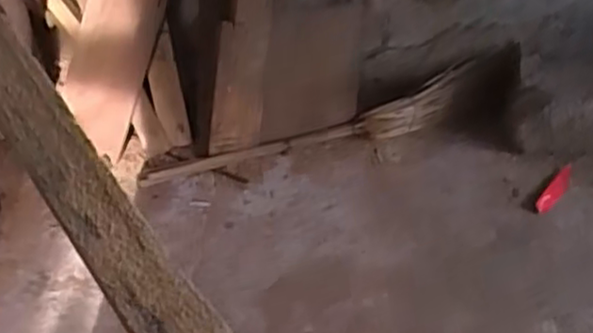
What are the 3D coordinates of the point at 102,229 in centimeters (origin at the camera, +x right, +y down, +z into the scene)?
(-12.0, 3.9, 44.2)

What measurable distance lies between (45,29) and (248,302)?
0.838 meters

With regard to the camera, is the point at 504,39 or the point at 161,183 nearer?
the point at 161,183

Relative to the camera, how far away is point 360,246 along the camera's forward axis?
158.1cm

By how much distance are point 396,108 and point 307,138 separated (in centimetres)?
23.8

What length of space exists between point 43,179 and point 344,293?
44.08 inches

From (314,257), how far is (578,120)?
29.85 inches

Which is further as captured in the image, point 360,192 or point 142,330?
point 360,192

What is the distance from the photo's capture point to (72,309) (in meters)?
1.418

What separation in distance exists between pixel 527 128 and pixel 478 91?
0.499 feet

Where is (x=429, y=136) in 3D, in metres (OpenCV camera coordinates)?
(0.336, -0.075, 1.803)

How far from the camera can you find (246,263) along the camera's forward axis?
1.523 m

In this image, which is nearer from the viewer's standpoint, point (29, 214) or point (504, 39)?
point (29, 214)

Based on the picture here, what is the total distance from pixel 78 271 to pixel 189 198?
0.963 ft

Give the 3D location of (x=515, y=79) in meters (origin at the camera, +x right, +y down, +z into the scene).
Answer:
(0.552, -0.220, 1.806)

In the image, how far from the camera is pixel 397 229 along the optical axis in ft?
5.354

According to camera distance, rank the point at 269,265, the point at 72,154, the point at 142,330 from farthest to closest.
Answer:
1. the point at 269,265
2. the point at 72,154
3. the point at 142,330

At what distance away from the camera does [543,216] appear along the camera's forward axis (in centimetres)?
169.5

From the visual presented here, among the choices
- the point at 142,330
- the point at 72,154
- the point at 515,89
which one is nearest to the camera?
the point at 142,330

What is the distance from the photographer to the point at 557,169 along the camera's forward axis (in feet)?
5.871

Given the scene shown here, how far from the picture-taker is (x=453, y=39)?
1.865 m

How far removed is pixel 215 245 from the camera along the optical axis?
5.077 feet

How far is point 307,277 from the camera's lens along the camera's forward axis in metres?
1.533
